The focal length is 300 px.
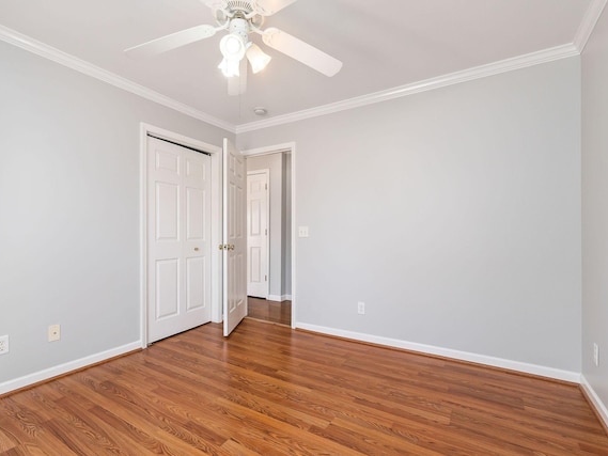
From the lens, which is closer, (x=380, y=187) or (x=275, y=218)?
(x=380, y=187)

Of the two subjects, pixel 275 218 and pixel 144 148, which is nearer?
pixel 144 148

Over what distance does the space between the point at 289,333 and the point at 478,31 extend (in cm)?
306

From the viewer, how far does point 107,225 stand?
2558 millimetres

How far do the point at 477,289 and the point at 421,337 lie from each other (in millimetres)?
656

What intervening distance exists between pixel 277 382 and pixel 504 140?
2.57 metres

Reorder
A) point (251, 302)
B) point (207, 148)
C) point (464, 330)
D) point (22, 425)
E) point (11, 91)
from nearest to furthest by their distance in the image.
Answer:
point (22, 425)
point (11, 91)
point (464, 330)
point (207, 148)
point (251, 302)

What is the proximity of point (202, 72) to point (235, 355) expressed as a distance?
2451 millimetres

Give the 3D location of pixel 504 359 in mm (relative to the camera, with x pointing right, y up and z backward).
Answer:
(1599, -1048, -2441)

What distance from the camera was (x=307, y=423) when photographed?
1737 millimetres

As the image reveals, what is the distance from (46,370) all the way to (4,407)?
1.12 feet

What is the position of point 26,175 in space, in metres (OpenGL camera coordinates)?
(-1.96, 0.37, -2.09)

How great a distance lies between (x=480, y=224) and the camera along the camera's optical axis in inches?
99.4

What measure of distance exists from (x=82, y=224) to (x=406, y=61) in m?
2.89

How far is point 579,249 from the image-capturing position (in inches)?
87.1

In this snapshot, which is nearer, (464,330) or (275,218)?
(464,330)

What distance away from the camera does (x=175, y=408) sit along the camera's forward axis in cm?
187

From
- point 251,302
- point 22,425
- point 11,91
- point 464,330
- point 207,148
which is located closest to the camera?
point 22,425

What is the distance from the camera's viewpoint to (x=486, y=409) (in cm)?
191

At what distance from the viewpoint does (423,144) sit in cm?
276

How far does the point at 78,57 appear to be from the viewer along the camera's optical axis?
7.54 ft

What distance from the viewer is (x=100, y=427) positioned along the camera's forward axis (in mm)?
1684

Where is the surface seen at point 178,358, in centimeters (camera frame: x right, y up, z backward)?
(-109, -114, -261)
